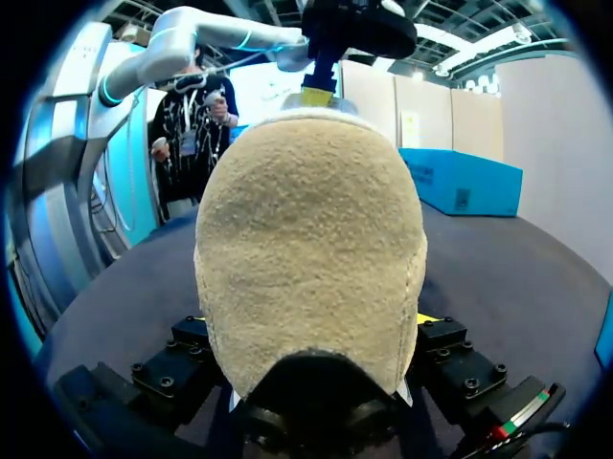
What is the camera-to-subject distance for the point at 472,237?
10.63 inches

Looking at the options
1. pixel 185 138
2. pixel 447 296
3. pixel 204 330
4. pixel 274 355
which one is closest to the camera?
pixel 274 355

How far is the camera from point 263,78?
1.381 m

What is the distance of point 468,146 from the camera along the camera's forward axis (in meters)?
1.702

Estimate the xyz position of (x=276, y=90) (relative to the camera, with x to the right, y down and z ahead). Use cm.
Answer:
(-39.6, -131.4, 145.0)

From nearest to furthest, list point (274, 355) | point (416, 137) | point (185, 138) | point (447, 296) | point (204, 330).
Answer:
point (274, 355), point (204, 330), point (447, 296), point (185, 138), point (416, 137)

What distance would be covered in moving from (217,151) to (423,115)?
2.208 meters

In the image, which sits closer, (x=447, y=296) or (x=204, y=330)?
(x=204, y=330)

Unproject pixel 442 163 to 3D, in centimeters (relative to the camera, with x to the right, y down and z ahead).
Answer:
(27.2, -15.9, 37.0)

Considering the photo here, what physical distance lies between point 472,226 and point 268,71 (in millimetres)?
1964

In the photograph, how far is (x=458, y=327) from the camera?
0.209 ft

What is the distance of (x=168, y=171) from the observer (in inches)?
29.01

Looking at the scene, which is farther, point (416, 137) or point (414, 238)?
point (416, 137)

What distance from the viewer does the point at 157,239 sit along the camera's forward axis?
0.965 feet

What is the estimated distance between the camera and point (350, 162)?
0.171 feet

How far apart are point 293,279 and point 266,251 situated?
0.010 m

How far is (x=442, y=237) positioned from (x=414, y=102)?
230.5 cm

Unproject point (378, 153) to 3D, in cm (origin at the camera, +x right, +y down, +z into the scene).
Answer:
(1.7, -2.4, 5.4)

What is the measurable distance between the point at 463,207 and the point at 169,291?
21.15 inches

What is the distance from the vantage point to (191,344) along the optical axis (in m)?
0.063

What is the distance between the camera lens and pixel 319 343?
49mm

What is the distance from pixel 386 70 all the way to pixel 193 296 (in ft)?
8.273
